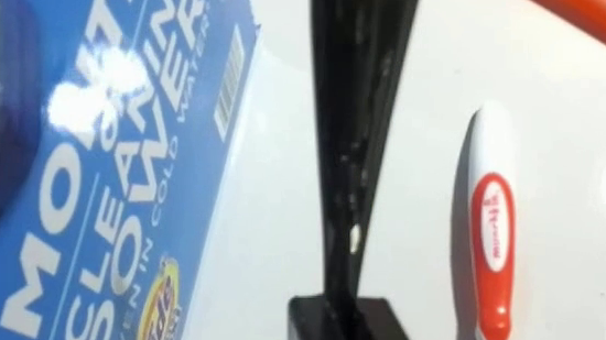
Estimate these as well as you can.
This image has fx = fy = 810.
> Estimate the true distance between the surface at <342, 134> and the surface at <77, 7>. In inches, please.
2.6
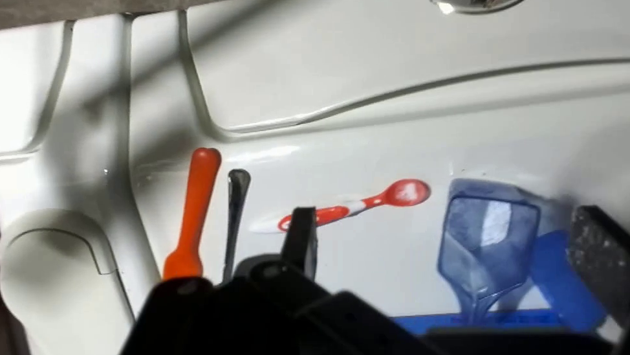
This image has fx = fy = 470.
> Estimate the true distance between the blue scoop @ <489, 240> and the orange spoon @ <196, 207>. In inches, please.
10.4
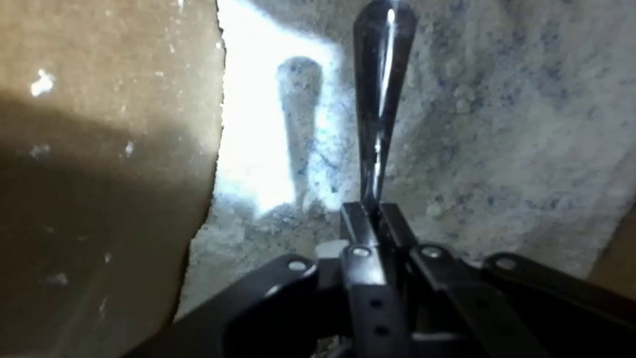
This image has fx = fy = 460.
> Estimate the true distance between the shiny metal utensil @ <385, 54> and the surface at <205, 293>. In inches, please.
5.1
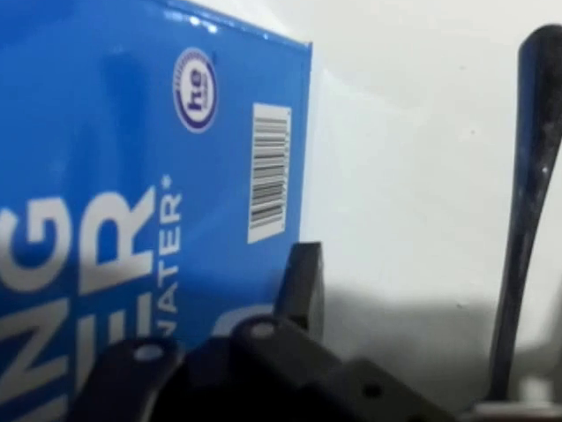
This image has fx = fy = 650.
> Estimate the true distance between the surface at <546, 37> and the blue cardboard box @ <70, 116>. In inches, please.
5.7
